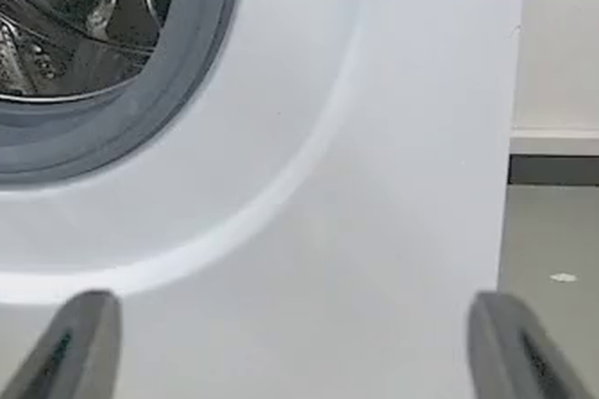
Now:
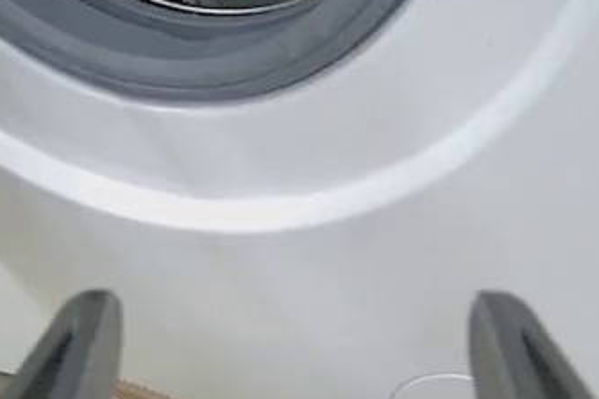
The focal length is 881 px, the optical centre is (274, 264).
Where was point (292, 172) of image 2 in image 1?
[122, 242]
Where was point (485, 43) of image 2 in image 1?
[275, 114]
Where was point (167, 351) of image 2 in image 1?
out of view
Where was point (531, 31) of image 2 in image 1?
[312, 101]
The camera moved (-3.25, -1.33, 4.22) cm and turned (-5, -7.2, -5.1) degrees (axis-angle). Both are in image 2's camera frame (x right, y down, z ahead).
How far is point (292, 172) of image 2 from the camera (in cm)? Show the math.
Same point in image 1: (122, 242)
Lens distortion: small
With the camera's turn undone = (122, 242) rotated by (5, 7.2, 5.1) degrees = (239, 157)
Disparity in x = 239 − 292 = -53 px
Pixels from centre = 239 − 274 = -35 px
Depth = (focal length × move right − pixels from centre × move ahead) / disparity = (881 × (-3.25) − (-35) × 4.22) / (-53) = (-2863.25 − (-147.7)) / (-53) = -2715.55 / (-53) = 51.2 cm
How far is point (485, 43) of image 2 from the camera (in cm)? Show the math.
Same point in image 1: (275, 114)
Lens distortion: small
With the camera's turn undone = (275, 114) rotated by (5, 7.2, 5.1) degrees = (405, 37)
Disparity in x = 405 − 485 = -80 px
Pixels from centre = 405 − 274 = 131 px
Depth = (focal length × move right − pixels from centre × move ahead) / disparity = (881 × (-3.25) − 131 × 4.22) / (-80) = (-2863.25 − 552.82) / (-80) = -3416.07 / (-80) = 42.7 cm
